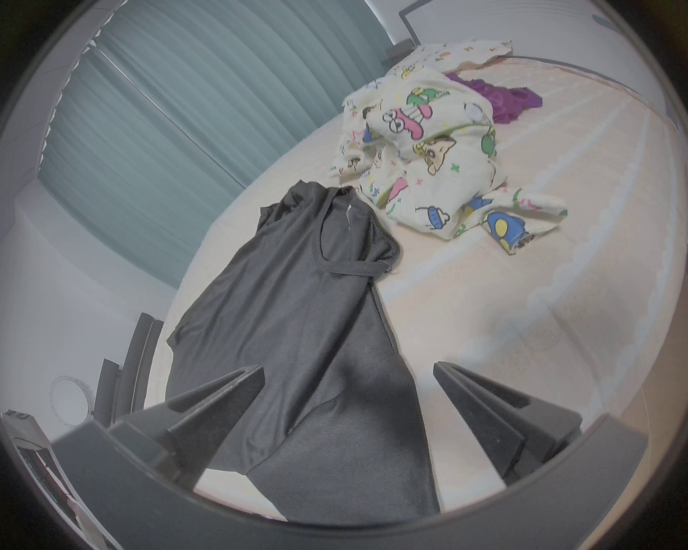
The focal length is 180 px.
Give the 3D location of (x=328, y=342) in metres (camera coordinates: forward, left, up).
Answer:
(0.150, 0.013, -0.055)

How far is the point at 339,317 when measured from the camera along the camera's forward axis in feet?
0.519

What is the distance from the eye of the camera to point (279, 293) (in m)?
0.222

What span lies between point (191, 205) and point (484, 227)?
1.999 meters

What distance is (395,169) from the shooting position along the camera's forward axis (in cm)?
18.6

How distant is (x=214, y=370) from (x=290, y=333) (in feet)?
0.541

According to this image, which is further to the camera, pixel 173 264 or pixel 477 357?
pixel 173 264

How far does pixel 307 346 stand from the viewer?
15.8 cm

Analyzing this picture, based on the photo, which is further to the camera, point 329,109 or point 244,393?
point 329,109

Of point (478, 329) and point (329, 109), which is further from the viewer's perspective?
point (329, 109)

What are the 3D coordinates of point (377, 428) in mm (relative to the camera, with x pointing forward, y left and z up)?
(92, -21, -93)

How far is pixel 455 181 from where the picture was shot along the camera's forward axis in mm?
118

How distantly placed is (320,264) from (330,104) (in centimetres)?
155.8

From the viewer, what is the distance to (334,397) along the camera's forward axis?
120 mm

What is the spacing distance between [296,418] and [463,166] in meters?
0.236

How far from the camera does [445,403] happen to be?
0.090 meters

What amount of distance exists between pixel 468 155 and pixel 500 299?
11.0 centimetres

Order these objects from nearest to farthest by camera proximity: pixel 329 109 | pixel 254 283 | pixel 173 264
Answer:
pixel 254 283 → pixel 329 109 → pixel 173 264

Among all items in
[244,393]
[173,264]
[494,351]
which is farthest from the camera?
[173,264]

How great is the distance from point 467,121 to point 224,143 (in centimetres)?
165.4

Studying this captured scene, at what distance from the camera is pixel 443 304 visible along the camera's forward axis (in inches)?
4.90

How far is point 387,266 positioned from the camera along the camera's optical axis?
16.2 centimetres

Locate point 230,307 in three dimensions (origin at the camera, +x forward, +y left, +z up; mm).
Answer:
(279, 189, -53)
